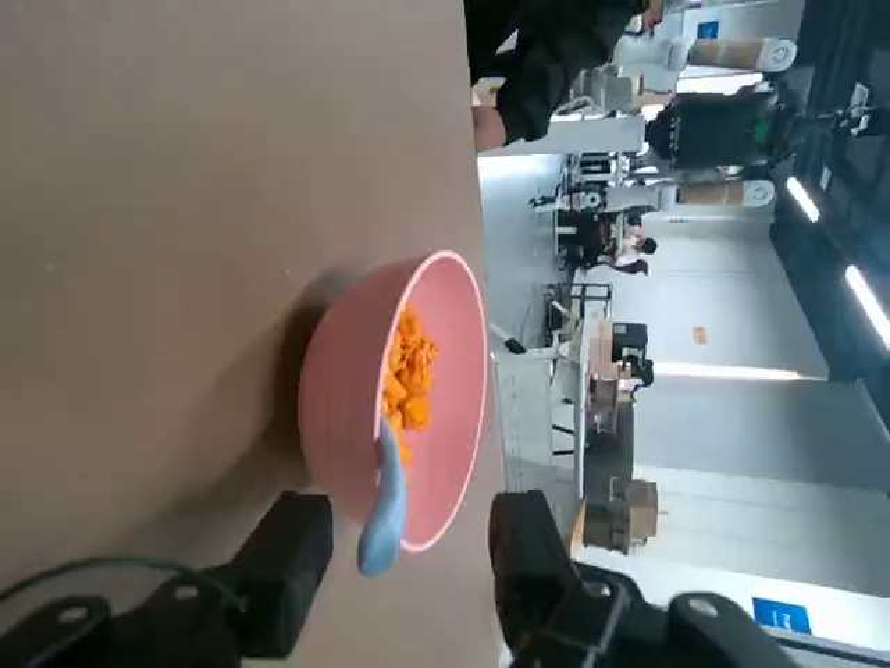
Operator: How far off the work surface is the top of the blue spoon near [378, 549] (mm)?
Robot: 79 millimeters
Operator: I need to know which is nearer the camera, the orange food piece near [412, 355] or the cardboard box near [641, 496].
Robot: the orange food piece
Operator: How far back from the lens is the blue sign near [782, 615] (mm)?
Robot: 3292 millimeters
